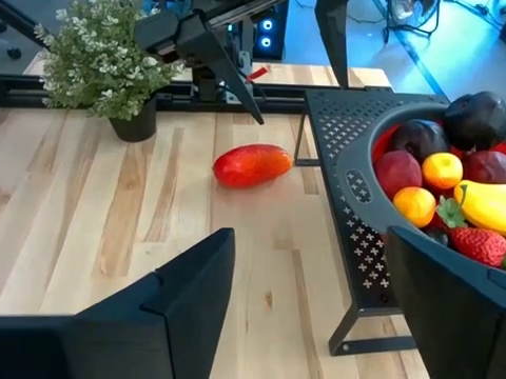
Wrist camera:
Suppose the picture is rotated 180 degrees. Which side of the gripper would the dark fruit at [478, 117] then be on, left or right?
Left.
When listing objects in order starting from the image's right edge, does the dark fruit at [478, 117] come after or before the gripper?
Before.
If a function returns true when its first argument is nearer the camera, does `check(the dark fruit at [478, 117], the red fruit at [257, 162])` return true?
Yes.
